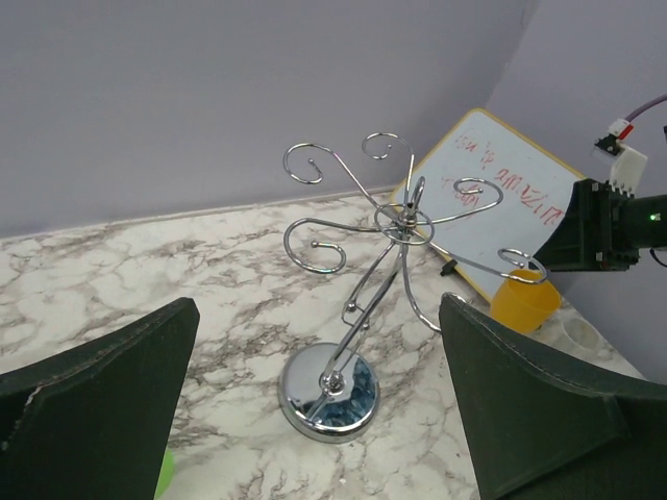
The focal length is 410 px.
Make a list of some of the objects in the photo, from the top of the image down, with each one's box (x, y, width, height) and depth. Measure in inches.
- whiteboard with yellow frame: [412, 108, 171, 192], 30.4 in
- silver metal mug tree: [278, 132, 269, 311], 22.1 in
- yellow cup: [490, 270, 71, 64], 22.9 in

